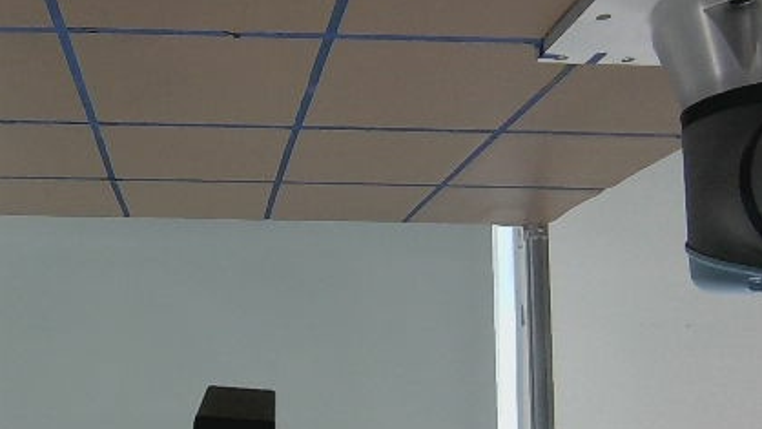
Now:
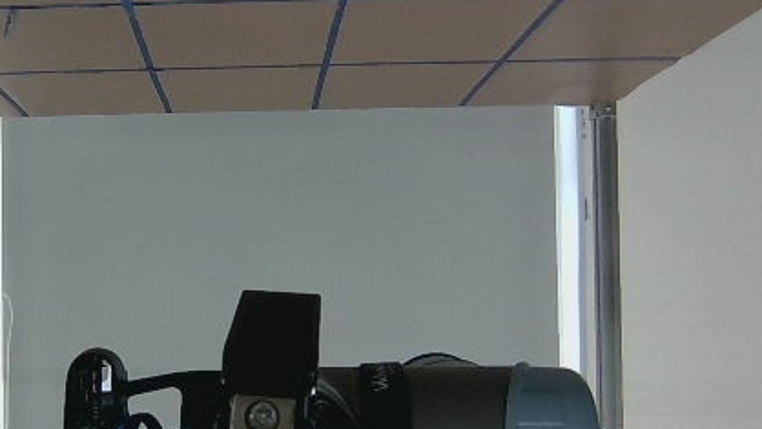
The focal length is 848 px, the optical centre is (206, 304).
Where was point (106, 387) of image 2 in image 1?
moved
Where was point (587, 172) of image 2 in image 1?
[521, 289]
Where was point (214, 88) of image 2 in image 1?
[171, 198]
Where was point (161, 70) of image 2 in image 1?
[122, 180]
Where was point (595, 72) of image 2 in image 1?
[527, 198]
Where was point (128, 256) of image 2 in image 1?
[79, 348]
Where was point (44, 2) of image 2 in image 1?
[14, 118]
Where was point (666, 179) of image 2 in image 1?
[596, 291]
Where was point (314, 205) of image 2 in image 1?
[263, 304]
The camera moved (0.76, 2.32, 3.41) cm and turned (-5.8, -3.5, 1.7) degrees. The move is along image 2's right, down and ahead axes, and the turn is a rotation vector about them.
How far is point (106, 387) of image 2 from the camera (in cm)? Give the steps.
Same point in image 1: it moved, so can't triangulate
Estimated depth ~ 35.7 cm
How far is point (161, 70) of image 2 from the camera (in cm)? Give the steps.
Same point in image 1: (122, 180)
Lens distortion: small
With the camera's turn undone = (122, 180) rotated by (5.8, 3.5, -1.7) degrees = (168, 93)
Disparity in y = 93 - 70 = 23 px
Pixels from centre = 93 - 304 = -211 px
Depth = (focal length * move down - pixels from centre * move ahead) / disparity = (848 * 2.32 - (-211) * 3.41) / 23 = (1967.36 - (-719.51)) / 23 = 2686.87 / 23 = 116.8 cm
